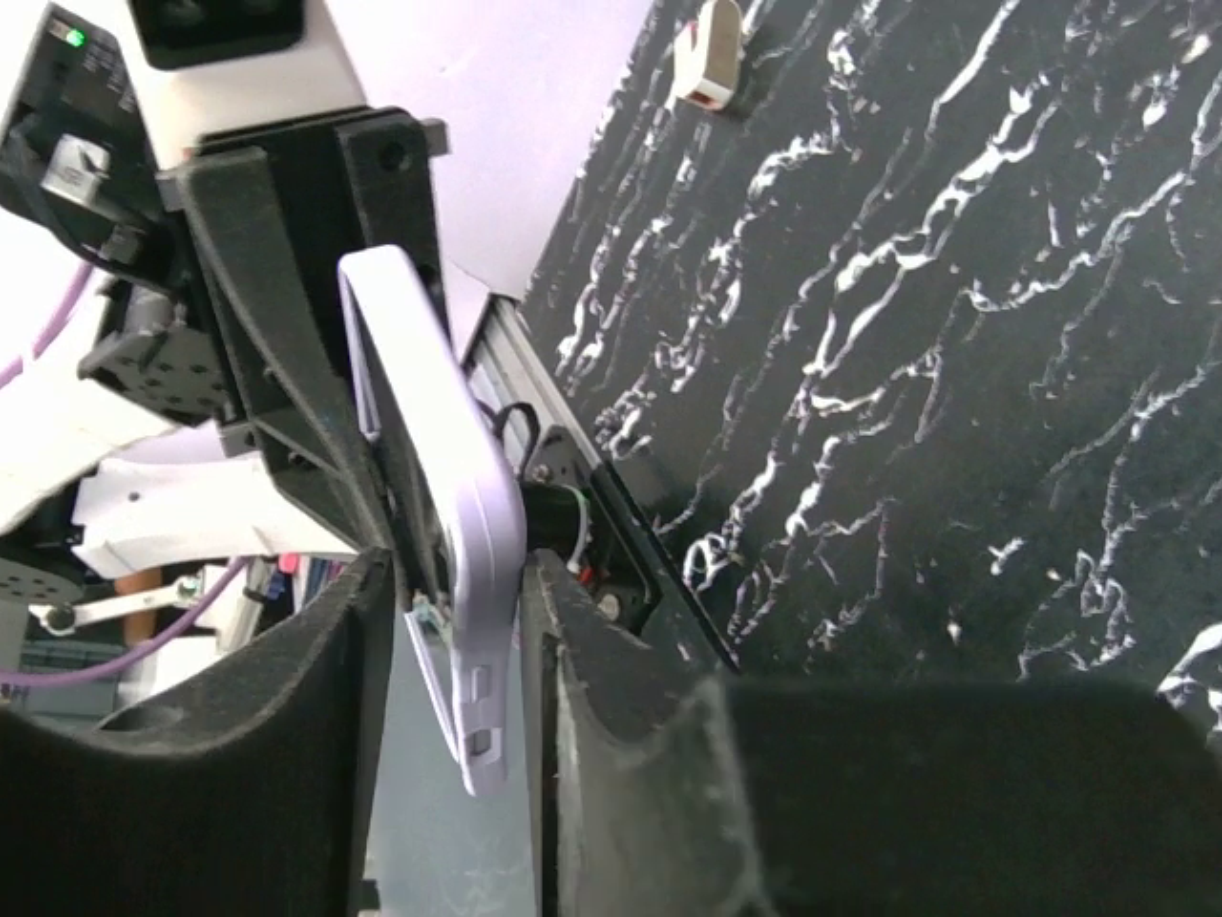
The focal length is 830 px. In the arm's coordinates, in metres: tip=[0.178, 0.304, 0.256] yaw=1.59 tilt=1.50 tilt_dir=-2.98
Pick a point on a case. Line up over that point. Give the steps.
Case: at (442, 438)
Where the gripper would land: (1198, 705)
Gap right in the image ≈ 0.024 m, after correcting for the viewing angle (in raw pixels, the point is left of the landing spot)
Gap up in the image ≈ 0.010 m
Image right, in the arm's axes = (cos(yaw), sin(yaw)) = (cos(1.59), sin(1.59)) = (-0.019, 1.000)
Image up, in the arm's axes = (-sin(yaw), cos(yaw)) = (-1.000, -0.019)
Move = gap right · image right + gap up · image up = 0.024 · (-0.019, 1.000) + 0.010 · (-1.000, -0.019) = (-0.010, 0.024) m
Target = tip + move = (0.178, 0.304) + (-0.010, 0.024) = (0.168, 0.328) m
Distance to move = √((-0.010)² + 0.024²) = 0.026 m
Lined up already (within 0.02 m)? 0.026 ≥ 0.02, so no
